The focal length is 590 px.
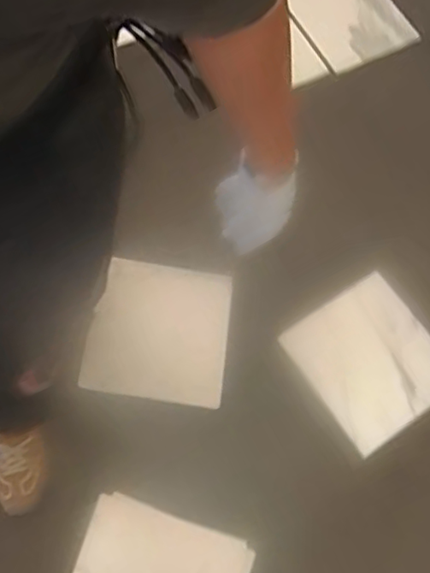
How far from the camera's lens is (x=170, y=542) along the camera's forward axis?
46.69 inches

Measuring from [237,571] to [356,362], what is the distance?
20.82 inches

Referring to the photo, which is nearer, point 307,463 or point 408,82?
point 408,82

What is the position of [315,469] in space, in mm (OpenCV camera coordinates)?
(400, 741, 2438)

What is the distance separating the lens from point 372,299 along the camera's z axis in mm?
1439

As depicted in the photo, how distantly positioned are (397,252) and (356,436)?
2.512 ft

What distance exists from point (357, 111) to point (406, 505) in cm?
139.3

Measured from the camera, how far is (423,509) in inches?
85.55

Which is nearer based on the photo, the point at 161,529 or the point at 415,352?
the point at 161,529

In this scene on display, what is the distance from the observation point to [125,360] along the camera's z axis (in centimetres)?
126.4

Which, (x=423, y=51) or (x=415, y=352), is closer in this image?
(x=415, y=352)

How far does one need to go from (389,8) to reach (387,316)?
35.81 inches

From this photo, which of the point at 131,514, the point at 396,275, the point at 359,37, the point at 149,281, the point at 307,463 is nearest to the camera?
the point at 131,514

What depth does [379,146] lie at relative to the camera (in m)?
1.859

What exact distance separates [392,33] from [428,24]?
0.109 metres

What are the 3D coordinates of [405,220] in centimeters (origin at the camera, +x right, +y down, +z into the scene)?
(58.6, -20.5, 187.4)

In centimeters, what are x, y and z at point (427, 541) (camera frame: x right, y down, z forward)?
(73.8, 89.4, 214.6)

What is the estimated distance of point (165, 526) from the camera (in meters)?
1.202

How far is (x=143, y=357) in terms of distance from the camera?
1276mm

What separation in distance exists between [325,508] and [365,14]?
5.736 feet

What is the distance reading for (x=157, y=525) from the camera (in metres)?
1.197

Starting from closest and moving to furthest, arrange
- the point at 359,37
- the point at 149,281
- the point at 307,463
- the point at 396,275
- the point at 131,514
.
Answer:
1. the point at 131,514
2. the point at 149,281
3. the point at 359,37
4. the point at 396,275
5. the point at 307,463

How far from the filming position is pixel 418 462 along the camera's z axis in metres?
2.175
